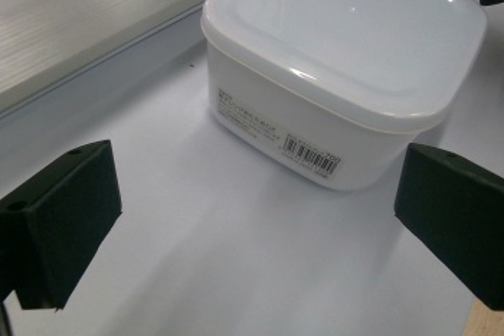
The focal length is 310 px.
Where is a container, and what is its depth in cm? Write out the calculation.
Location: (349, 55)
Opposite edges: (209, 90), (457, 90)
Size in pixels = 457 - 209 = 248 px
Actual size ≈ 11.0 cm
Distance = focal length × actual size / size in pixels = 310 × 11.0 / 248 = 13.8 cm
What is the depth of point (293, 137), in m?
0.149
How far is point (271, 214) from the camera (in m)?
0.154
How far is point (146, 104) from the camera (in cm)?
18.8
